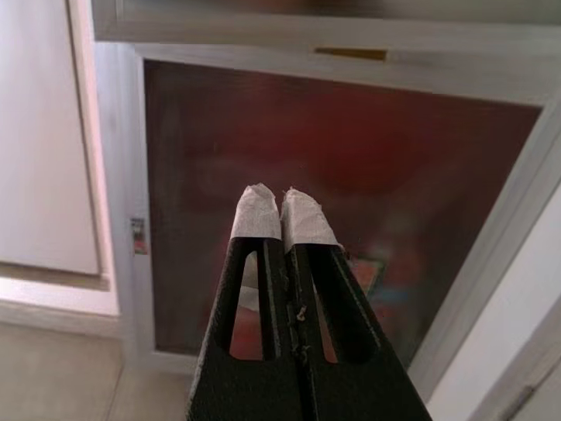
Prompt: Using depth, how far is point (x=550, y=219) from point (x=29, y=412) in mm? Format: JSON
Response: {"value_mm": 1175}

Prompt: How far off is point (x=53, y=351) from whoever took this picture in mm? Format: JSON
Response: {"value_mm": 1304}

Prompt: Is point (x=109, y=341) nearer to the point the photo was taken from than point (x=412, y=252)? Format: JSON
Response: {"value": false}

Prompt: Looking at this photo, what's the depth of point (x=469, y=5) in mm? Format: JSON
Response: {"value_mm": 666}

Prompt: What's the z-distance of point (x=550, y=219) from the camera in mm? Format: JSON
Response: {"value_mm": 768}

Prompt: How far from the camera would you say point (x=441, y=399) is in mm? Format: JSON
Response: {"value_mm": 1054}

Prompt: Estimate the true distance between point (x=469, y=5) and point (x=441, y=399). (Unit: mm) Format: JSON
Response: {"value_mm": 760}

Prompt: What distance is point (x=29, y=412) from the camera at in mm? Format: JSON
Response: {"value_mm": 1160}

